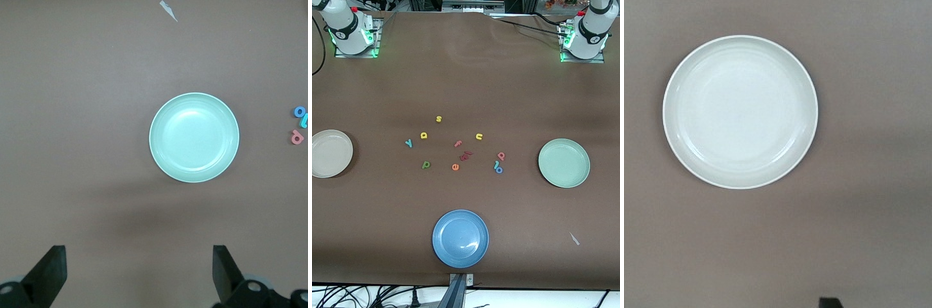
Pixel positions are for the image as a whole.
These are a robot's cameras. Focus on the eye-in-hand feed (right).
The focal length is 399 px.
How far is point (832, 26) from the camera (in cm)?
50.2
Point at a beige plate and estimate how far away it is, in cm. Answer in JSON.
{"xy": [740, 112], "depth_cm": 52.6}
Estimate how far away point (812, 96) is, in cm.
50.4
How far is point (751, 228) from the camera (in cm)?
57.8
